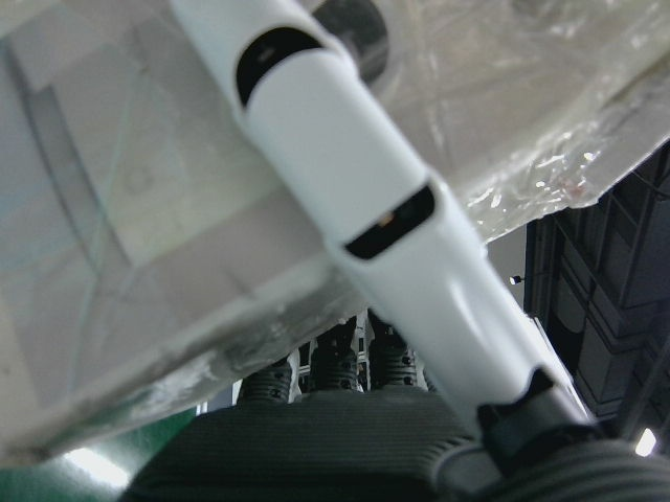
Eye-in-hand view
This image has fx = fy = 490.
The distance from the camera to the surface at x=162, y=26 is 10.9 centimeters.
The distance from the camera to the surface at x=388, y=326 is 17.0 centimeters.
The distance from the camera to the surface at x=412, y=212 is 7.3 centimeters.
The distance from the camera to the surface at x=271, y=229 is 9.8 centimeters.
